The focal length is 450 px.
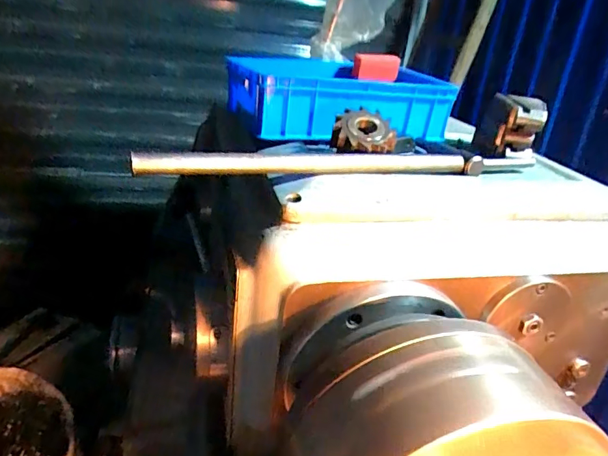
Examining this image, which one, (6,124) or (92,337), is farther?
(6,124)

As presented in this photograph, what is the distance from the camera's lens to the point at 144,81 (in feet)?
5.266

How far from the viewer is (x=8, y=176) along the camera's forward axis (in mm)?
1709

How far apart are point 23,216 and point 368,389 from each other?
72.12 inches

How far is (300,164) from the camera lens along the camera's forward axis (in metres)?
0.453

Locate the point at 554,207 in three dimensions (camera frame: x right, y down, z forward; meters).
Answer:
(0.277, -0.023, 0.494)

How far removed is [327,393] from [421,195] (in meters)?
0.235

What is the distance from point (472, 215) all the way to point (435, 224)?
4.5 cm

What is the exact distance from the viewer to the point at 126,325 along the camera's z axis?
0.949m

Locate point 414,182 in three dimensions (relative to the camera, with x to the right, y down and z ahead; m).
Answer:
(0.120, -0.049, 0.486)

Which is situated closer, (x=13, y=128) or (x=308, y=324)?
(x=308, y=324)

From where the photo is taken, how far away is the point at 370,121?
1.663 feet

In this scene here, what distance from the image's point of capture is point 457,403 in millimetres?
284

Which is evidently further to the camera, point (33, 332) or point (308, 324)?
point (33, 332)

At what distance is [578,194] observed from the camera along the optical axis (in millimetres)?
515

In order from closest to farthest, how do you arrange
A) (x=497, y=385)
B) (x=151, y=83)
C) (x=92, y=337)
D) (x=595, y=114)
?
1. (x=497, y=385)
2. (x=595, y=114)
3. (x=92, y=337)
4. (x=151, y=83)

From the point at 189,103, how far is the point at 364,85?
1.205m

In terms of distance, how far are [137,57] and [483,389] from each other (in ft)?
5.213

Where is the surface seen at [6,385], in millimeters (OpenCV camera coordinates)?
(-621, 330, 934)

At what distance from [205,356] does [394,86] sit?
0.411 metres

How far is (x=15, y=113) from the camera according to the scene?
165.5 cm

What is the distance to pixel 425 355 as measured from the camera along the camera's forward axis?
1.056 feet

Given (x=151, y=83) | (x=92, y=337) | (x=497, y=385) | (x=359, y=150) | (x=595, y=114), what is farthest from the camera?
(x=151, y=83)
